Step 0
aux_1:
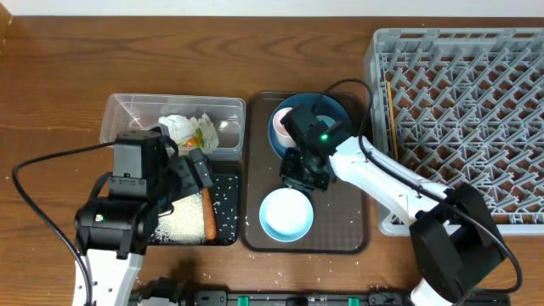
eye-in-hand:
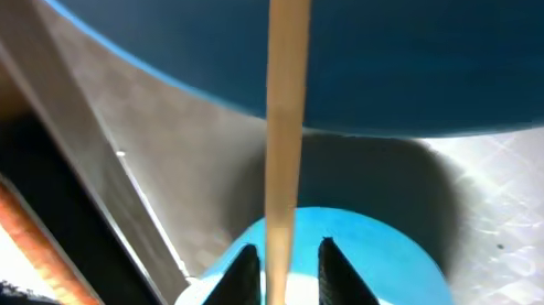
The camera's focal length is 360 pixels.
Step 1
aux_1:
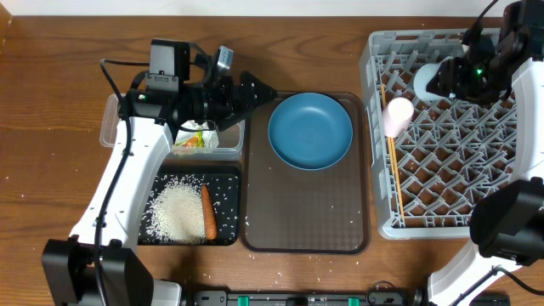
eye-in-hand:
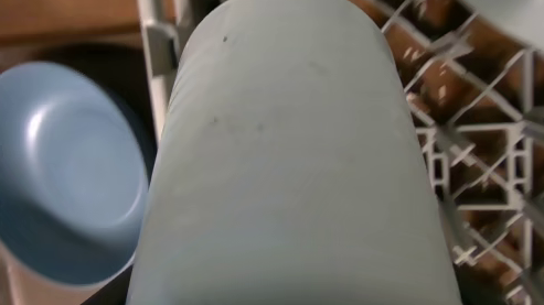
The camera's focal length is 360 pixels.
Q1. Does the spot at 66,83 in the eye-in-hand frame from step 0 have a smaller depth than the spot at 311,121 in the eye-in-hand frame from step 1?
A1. Nope.

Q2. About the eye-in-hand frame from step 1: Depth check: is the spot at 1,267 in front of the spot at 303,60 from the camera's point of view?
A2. Nope.

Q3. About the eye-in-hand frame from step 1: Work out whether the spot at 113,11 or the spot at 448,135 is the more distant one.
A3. The spot at 113,11.

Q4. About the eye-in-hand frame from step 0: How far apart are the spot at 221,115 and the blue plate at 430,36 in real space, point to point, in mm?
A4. Approximately 85 millimeters.

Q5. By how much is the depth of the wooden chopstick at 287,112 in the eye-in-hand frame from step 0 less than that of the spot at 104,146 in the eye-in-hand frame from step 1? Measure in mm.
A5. 276 millimeters.

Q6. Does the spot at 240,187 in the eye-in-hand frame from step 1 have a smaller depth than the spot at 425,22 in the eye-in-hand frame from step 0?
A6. Yep.

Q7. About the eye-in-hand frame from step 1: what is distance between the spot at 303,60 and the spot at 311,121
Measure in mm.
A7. Approximately 17 millimeters.

